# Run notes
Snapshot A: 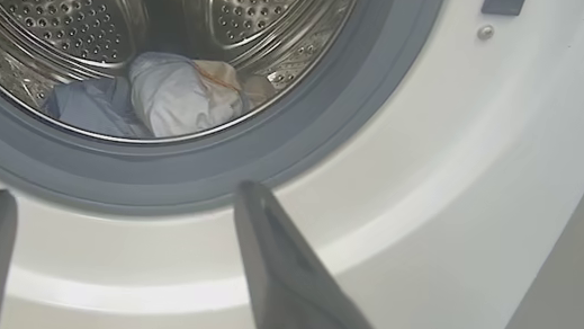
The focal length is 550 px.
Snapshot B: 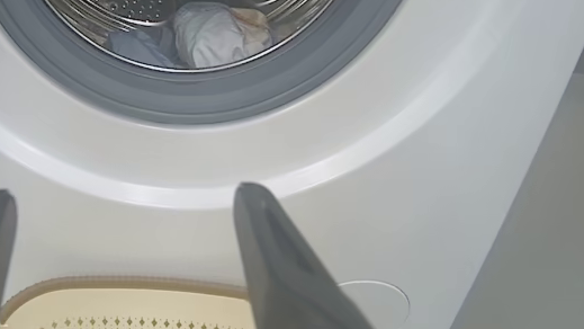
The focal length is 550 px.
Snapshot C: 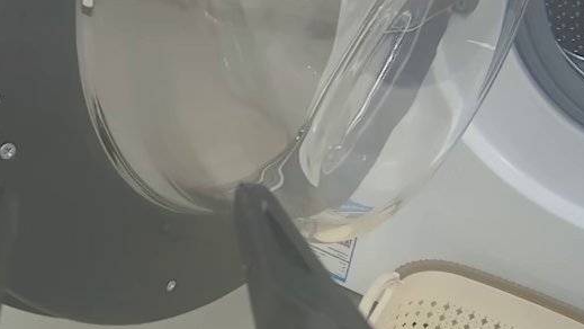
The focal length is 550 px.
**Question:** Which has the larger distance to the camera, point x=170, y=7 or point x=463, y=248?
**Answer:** point x=463, y=248

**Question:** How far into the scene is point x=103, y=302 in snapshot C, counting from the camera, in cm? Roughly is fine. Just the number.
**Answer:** 29

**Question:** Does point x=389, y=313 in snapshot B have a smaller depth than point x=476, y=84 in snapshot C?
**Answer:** no

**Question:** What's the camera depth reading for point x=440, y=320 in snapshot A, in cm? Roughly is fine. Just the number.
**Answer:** 45

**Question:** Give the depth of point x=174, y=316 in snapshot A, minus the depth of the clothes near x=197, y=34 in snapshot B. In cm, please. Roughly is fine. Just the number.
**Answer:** -13

